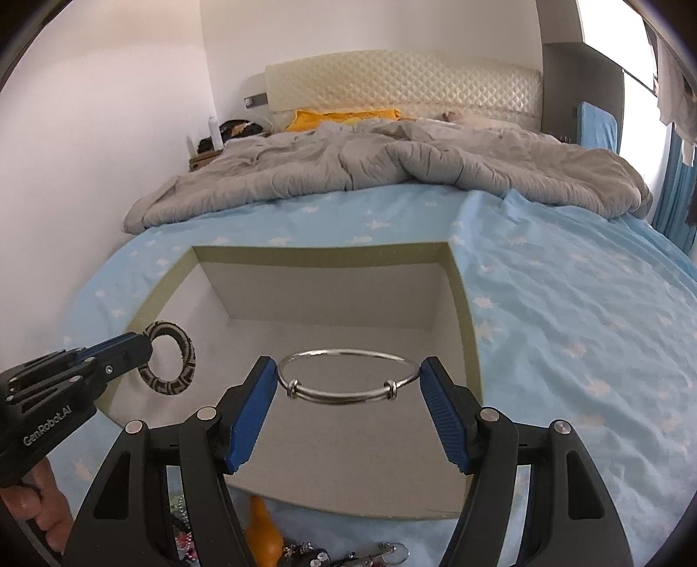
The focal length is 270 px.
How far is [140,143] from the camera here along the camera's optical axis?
88.9 cm

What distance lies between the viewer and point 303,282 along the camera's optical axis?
0.231m

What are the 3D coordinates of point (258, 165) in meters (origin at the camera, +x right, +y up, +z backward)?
(-0.248, 0.356, -0.675)

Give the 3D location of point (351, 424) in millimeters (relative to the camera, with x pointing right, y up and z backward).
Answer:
(5, -110, -201)

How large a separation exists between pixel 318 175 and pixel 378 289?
406 millimetres

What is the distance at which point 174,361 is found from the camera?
199 millimetres

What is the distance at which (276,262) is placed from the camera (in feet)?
0.716

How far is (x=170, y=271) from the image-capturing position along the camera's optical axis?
0.205m

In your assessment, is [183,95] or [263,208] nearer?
[263,208]

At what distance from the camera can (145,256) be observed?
46.5 centimetres

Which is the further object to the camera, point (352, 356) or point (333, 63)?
point (333, 63)

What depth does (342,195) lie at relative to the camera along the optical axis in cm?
53.3

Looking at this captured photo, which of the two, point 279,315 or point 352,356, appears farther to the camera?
point 279,315

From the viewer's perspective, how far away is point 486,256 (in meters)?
0.344

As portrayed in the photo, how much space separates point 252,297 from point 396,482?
8.50 inches

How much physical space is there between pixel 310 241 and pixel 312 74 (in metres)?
1.409

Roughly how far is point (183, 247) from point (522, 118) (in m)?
1.809
